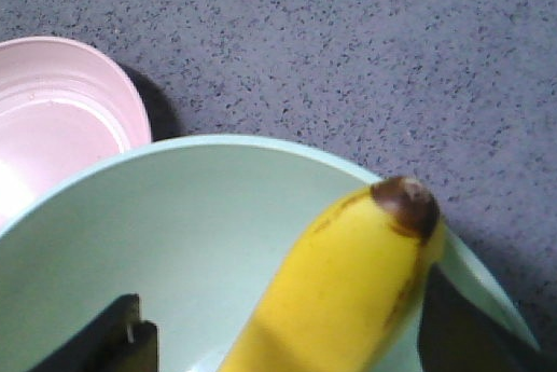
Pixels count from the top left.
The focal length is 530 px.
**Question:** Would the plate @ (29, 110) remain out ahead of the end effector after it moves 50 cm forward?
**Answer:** no

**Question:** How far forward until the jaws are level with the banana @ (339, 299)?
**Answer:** Approximately 1.3 cm.

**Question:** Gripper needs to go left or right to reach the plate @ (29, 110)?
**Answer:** Left, no doubt.

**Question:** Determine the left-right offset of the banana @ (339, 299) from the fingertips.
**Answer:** From here, 1.3 cm to the right.

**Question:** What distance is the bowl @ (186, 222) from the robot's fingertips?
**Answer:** Roughly 9.3 cm.

